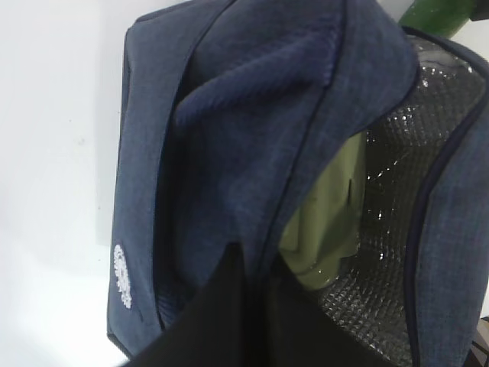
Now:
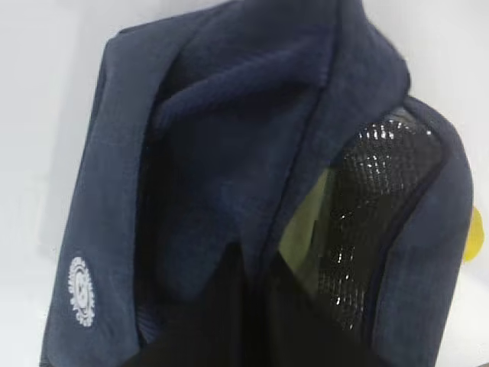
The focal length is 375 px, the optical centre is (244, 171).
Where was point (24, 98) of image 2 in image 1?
[56, 70]
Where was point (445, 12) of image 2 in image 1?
out of view
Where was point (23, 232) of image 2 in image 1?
[70, 195]
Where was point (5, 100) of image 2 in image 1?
[40, 74]
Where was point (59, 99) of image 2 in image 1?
[87, 67]
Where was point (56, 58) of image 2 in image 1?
[80, 28]
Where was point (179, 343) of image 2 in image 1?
on the gripper
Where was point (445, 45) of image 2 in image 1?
out of view
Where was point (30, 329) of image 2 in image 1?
[87, 282]
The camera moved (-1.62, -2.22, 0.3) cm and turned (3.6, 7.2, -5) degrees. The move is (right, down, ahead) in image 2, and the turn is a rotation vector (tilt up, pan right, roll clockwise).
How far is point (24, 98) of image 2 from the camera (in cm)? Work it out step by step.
In image 1: (56, 70)
Lens distortion: small
Corrected for the turn = (56, 70) rotated by (-3.6, -7.2, 5) degrees = (6, 70)
Disparity in y = 70 − 98 = -28 px
Pixels from centre = 70 − 171 = -101 px
Depth = (focal length × move down − pixels from centre × move ahead) / disparity = (375 × (-2.22) − (-101) × 0.3) / (-28) = (-832.5 − (-30.3)) / (-28) = -802.2 / (-28) = 28.7 cm
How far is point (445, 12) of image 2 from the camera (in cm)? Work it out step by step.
In image 1: out of view, so can't triangulate
Estimated depth ≈ 33.3 cm
